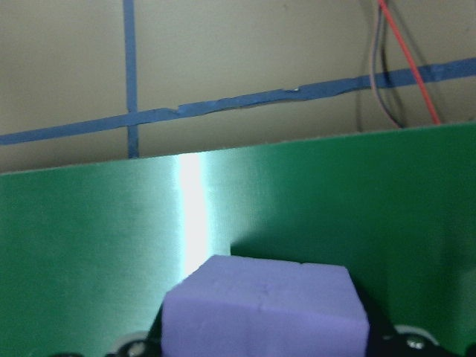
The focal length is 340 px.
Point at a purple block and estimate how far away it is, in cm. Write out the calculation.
Position in the image: (242, 306)
Edge pixels: (163, 306), (362, 306)
Size in the image = 362 − 163 = 199 px
Real size ≈ 6.5 cm
Distance = focal length × real size ÷ size in the image = 340 × 6.5 ÷ 199 = 11.1 cm
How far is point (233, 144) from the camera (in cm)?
24.0
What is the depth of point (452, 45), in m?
0.192
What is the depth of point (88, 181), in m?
0.197
